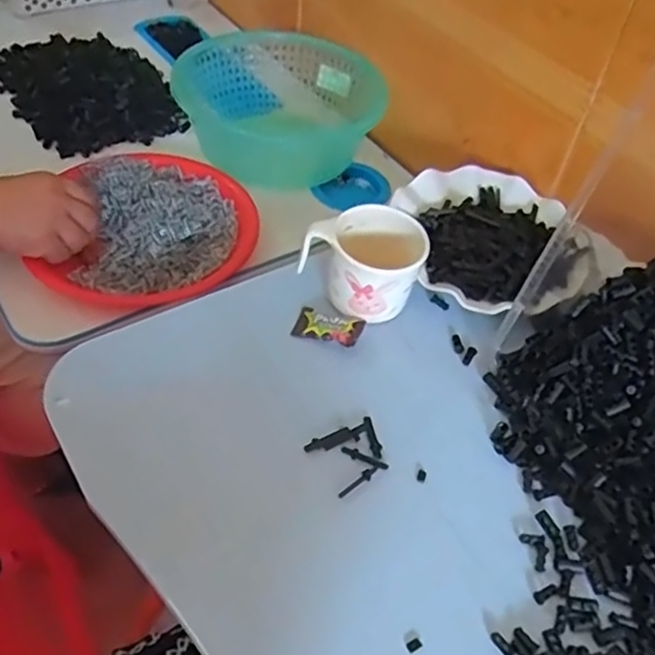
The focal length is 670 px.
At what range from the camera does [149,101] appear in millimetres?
867

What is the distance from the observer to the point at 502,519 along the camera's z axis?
1.507ft

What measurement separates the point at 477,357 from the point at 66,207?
1.293 ft

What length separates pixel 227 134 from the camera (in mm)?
756

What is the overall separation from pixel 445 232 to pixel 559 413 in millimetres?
201

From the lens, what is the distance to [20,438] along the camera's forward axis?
1000 millimetres

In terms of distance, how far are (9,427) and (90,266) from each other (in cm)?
44.7

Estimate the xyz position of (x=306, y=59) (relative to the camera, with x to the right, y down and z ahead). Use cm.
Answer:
(-2.7, -34.0, 84.8)

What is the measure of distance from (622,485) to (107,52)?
0.854 metres

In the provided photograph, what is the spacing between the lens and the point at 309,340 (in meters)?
0.537

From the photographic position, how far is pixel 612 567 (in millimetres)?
438

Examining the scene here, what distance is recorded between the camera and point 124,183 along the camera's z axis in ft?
2.374

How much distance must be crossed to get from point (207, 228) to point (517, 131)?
1.083 ft

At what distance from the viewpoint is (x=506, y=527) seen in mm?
456

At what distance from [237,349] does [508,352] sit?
215 millimetres

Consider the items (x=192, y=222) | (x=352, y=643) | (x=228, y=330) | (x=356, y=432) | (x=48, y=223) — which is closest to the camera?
(x=352, y=643)

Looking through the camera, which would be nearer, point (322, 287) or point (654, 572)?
point (654, 572)

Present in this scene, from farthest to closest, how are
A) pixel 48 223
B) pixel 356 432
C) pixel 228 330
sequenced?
pixel 48 223 > pixel 228 330 > pixel 356 432

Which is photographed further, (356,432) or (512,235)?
(512,235)

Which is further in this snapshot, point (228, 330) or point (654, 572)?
point (228, 330)

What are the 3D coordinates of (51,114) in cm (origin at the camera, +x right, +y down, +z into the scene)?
(-32.7, -25.2, 79.0)

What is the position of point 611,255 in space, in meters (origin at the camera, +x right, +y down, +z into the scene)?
(0.258, -0.065, 0.606)

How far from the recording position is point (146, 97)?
869mm
